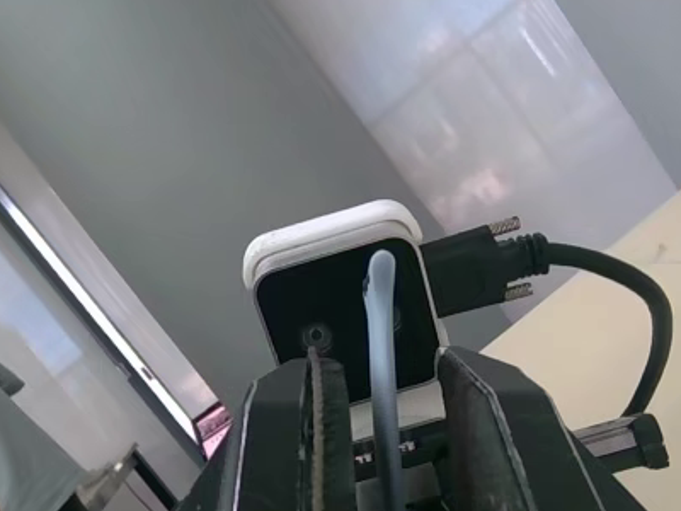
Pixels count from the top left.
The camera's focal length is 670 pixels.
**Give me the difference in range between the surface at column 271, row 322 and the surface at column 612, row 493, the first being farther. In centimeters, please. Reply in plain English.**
Approximately 9.4cm.

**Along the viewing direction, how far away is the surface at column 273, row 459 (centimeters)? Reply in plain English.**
6.7cm from the camera.

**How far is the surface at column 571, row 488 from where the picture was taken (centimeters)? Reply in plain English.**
The surface at column 571, row 488 sits about 6.4cm away.

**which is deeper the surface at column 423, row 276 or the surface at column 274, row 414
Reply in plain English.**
I think the surface at column 423, row 276.

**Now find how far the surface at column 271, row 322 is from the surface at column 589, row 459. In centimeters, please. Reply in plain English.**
About 10.0cm.

